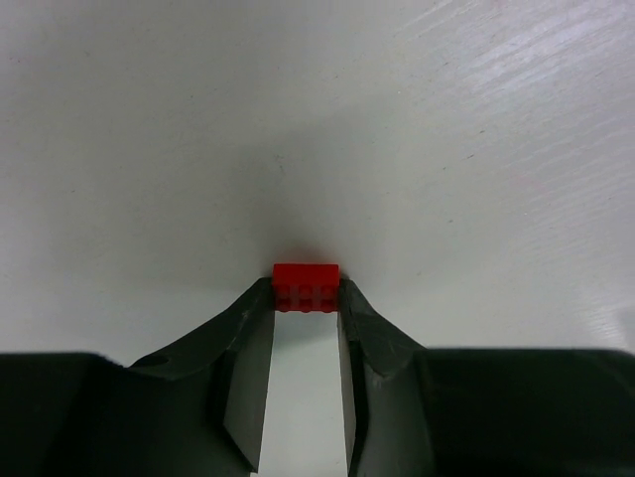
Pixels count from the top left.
[INFO] the small red lego @ column 306, row 284 camera distance (mm): 139
[INFO] point column 298, row 109 depth value (mm): 104
[INFO] point column 118, row 252 range from camera (mm): 140
[INFO] point column 113, row 177 depth value (mm): 118
[INFO] point column 240, row 398 camera range (mm): 86
[INFO] range point column 579, row 262 to the small red lego @ column 306, row 284 (mm): 102
